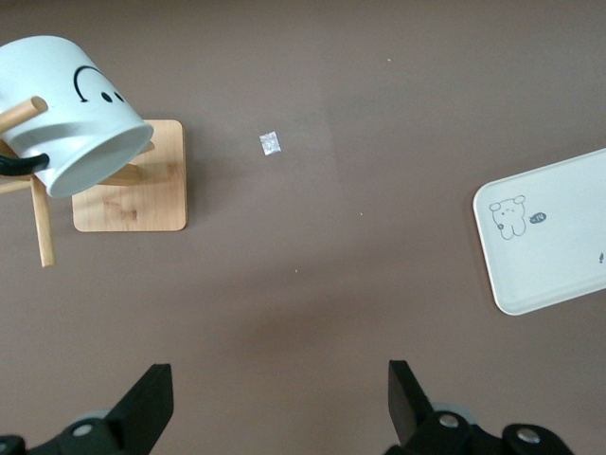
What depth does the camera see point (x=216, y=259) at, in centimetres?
55.2 centimetres
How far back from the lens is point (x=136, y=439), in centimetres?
11.8 centimetres
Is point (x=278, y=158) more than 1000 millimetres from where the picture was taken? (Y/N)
N
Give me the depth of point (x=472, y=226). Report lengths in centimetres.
57.1 centimetres
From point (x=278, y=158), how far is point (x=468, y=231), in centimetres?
31.4 centimetres
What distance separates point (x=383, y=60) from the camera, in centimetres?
53.8 centimetres
